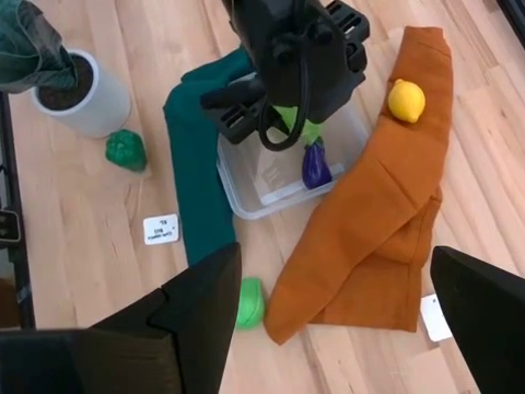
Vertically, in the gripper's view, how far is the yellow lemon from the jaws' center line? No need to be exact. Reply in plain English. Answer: Looks like 17mm up.
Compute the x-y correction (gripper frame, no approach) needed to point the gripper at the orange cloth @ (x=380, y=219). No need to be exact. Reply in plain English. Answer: Shift 76mm right and 99mm down.
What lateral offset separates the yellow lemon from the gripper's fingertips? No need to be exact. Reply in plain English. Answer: My estimate is 120mm right.
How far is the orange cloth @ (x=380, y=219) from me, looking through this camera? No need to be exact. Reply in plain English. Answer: Maybe 387mm.
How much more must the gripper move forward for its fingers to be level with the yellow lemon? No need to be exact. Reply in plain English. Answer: Still 351mm.
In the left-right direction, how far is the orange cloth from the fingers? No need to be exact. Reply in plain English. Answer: Should be 76mm right.
